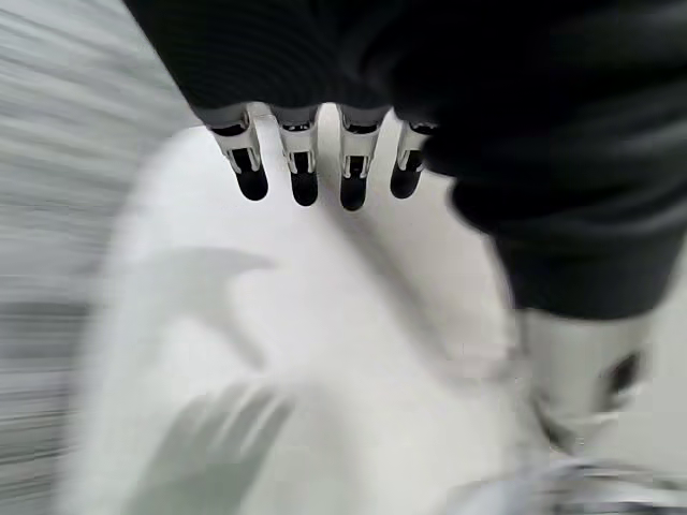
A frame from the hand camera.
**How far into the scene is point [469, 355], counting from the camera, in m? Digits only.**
0.428

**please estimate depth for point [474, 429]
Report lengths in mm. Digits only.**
470

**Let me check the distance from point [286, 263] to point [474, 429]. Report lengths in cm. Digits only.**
35.3

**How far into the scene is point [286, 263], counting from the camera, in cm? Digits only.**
35.5

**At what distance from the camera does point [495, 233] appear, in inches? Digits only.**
2.6

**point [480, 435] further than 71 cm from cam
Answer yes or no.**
No

